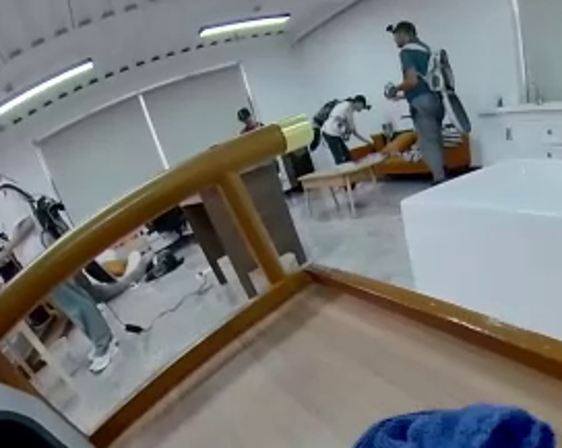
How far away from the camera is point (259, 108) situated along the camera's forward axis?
579.3 centimetres

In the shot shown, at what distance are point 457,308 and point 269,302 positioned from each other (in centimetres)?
17.4

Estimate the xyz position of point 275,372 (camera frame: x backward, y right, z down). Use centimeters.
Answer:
(-19.7, -0.8, 9.4)

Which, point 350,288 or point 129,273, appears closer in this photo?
point 350,288

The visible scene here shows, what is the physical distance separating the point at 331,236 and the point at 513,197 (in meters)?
2.153

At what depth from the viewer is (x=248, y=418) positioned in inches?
6.66

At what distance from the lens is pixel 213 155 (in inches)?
10.94

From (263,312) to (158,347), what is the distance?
2195 mm

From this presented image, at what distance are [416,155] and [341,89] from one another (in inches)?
81.78

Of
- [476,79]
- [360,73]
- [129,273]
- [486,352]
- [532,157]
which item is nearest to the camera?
[486,352]

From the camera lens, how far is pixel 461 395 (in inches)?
4.34

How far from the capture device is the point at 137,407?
0.772ft

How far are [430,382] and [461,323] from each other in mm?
37

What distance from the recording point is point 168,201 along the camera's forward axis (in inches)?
10.49

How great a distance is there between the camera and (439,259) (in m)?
0.839

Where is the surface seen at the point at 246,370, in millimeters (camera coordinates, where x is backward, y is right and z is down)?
(-216, -29, 100)

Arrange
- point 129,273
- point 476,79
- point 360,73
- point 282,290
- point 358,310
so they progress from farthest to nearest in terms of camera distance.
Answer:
point 360,73, point 129,273, point 476,79, point 282,290, point 358,310

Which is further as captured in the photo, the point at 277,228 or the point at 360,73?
the point at 360,73

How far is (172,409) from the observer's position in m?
0.217

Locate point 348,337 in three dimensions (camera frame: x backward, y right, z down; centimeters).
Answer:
(-19.4, 4.1, 7.2)

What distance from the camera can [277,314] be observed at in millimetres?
270

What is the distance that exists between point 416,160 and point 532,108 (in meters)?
1.434
